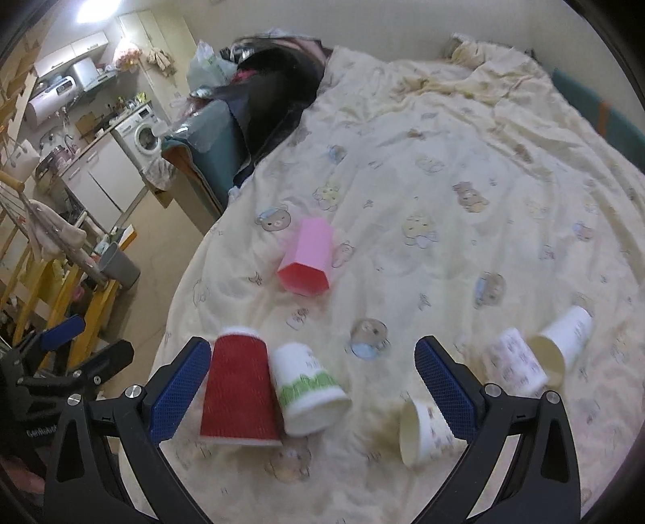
- farther from camera (the surface at (367, 354) vs the surface at (410, 275)): the surface at (410, 275)
- the surface at (402, 87) depth estimate: 718 mm
- nearer item, the surface at (135, 350) vs the surface at (406, 402): the surface at (406, 402)
